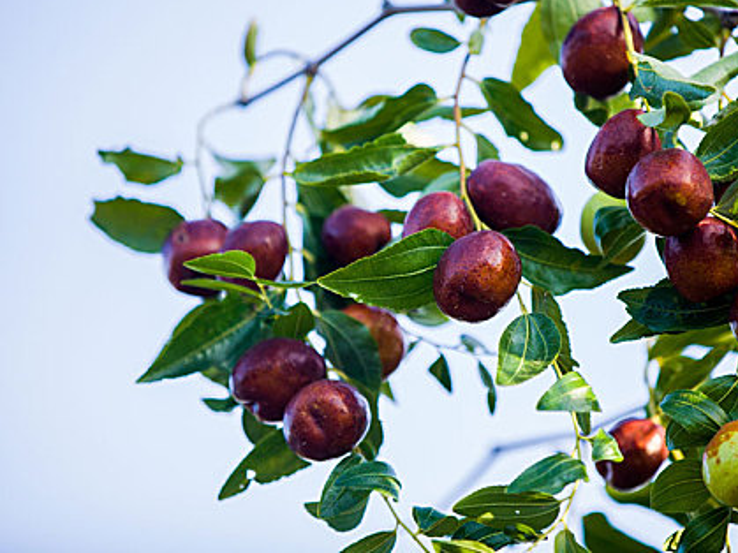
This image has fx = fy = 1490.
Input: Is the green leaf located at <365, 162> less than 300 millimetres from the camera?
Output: No
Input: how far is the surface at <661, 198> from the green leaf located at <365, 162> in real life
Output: Estimated: 111 millimetres.
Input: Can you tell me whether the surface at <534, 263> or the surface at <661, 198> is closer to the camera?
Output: Should be the surface at <661, 198>.
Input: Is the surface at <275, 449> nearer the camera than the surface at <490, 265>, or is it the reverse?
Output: The surface at <490, 265> is closer.
